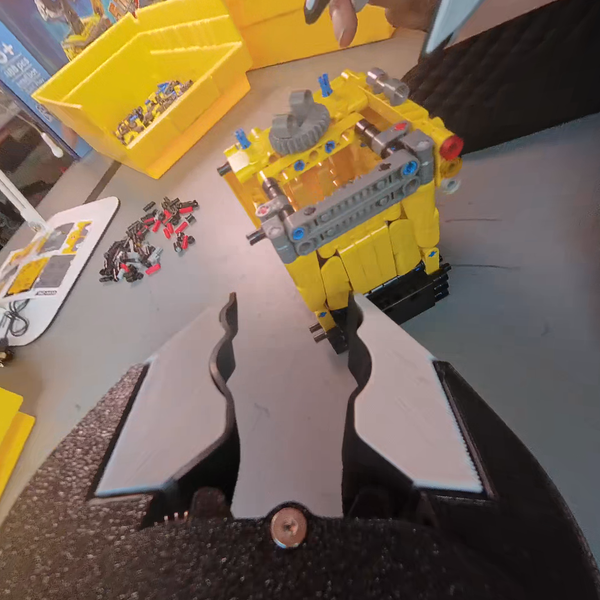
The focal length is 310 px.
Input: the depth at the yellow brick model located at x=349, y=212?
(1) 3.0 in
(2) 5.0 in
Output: 2
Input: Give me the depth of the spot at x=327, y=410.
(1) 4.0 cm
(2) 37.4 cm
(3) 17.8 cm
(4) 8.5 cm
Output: 3
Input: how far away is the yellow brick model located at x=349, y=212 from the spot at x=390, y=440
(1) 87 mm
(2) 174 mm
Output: 1
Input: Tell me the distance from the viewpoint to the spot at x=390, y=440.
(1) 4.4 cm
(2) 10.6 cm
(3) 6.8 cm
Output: 3
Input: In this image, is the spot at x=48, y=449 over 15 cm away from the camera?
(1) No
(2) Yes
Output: 2
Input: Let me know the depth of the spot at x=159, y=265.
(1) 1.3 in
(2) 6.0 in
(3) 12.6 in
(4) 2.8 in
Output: 3
